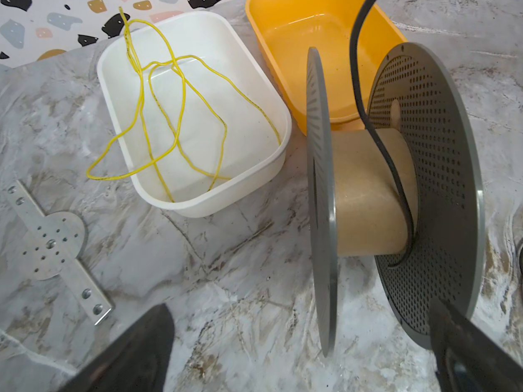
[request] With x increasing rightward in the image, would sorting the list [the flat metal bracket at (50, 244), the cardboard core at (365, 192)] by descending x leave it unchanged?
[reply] no
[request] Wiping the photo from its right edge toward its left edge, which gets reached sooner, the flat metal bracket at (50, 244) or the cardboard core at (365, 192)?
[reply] the cardboard core
